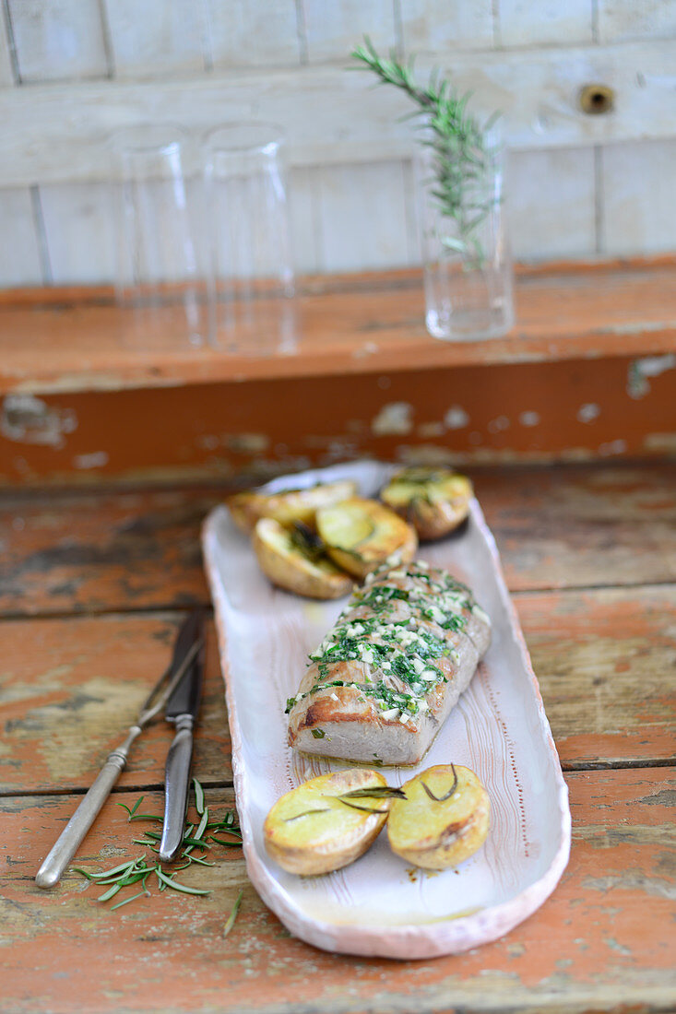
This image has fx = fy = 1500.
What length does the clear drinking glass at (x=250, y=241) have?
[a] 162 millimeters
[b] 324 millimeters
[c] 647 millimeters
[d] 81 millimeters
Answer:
a
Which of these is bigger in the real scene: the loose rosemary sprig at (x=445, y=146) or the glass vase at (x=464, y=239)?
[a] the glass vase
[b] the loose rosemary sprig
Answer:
b
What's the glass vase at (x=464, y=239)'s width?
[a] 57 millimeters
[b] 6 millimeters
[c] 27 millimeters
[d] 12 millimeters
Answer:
a
